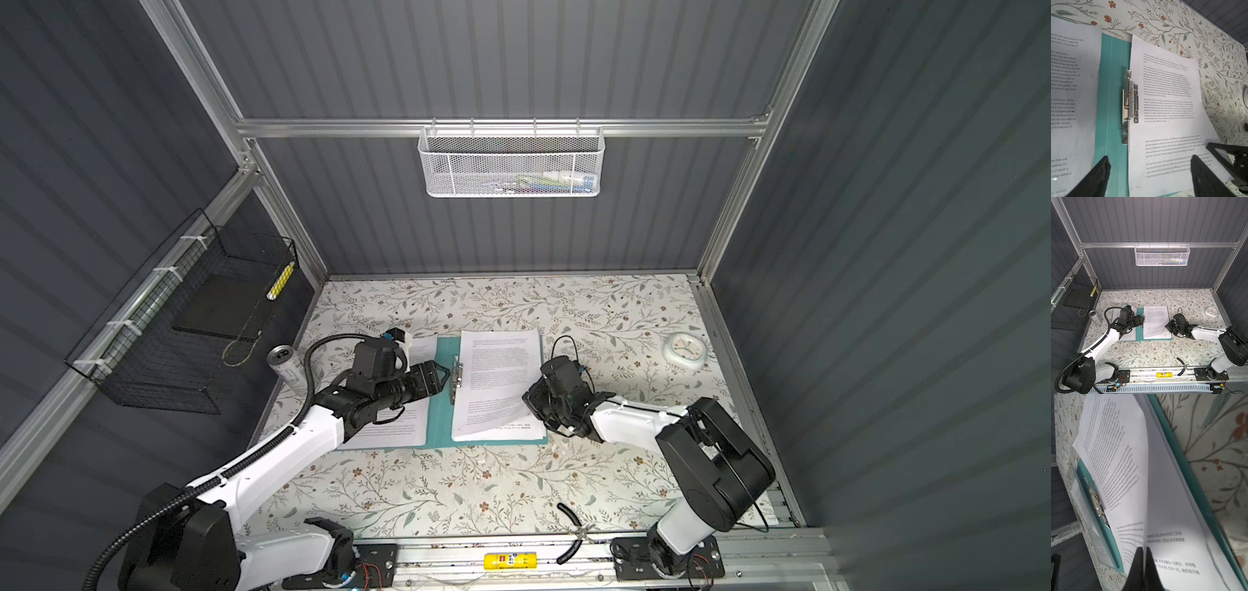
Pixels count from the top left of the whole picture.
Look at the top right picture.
how far forward along the tool axis is the metal clip at [1130, 102] relative to the finger tips
Use a full sentence.
Answer: Projected onto the approach axis, the distance from the fingertips to the metal clip at [1130, 102] comes to 13.1 cm.
How far sideways must you move the gripper to be aligned with the metal clip at [1130, 102]? Use a full sentence.
Answer: The arm's lateral step to align the jaws with the metal clip at [1130, 102] is 3.5 cm left.
